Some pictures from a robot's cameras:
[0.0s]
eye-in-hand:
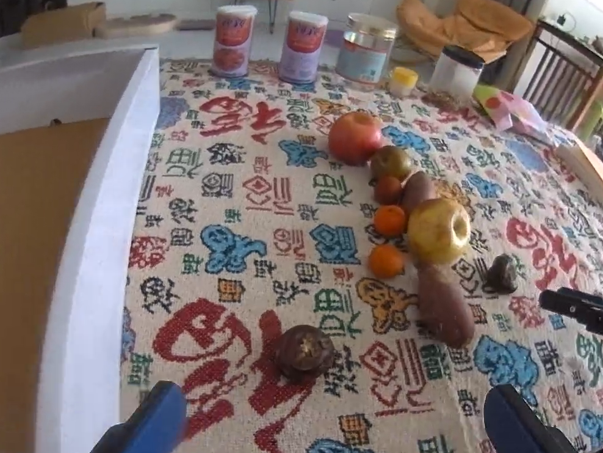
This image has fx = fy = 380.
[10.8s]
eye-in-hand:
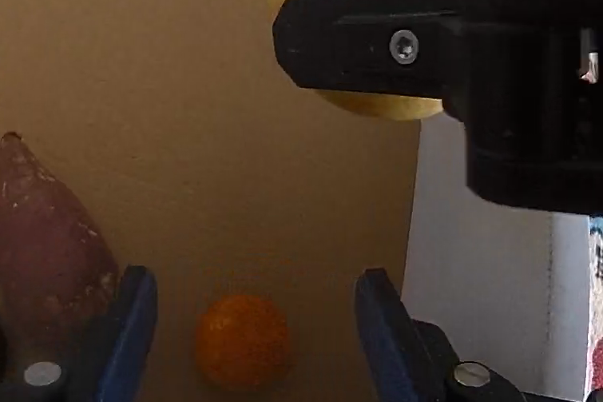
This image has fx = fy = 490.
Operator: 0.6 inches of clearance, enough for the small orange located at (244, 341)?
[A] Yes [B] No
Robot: B
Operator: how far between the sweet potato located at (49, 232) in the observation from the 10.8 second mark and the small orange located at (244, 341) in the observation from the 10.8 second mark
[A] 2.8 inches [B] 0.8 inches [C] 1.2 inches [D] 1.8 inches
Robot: A
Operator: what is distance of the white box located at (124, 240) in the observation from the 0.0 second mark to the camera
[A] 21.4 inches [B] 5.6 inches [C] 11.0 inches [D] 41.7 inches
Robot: C
